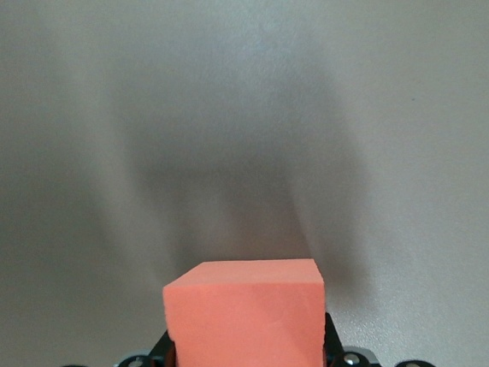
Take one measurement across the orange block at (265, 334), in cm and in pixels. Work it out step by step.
Actual size ≈ 6.0 cm
Endpoints: (169, 334), (323, 334)
Apparent size = 323 − 169 = 154 px
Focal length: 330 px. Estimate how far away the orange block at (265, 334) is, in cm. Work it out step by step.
Distance = focal length × actual size ÷ apparent size = 330 × 6.0 ÷ 154 = 12.9 cm
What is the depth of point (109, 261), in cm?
19.2
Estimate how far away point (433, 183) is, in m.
0.178
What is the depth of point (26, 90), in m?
0.200
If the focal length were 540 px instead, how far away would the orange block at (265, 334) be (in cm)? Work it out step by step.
Distance = focal length × actual size ÷ apparent size = 540 × 6.0 ÷ 154 = 21.0 cm
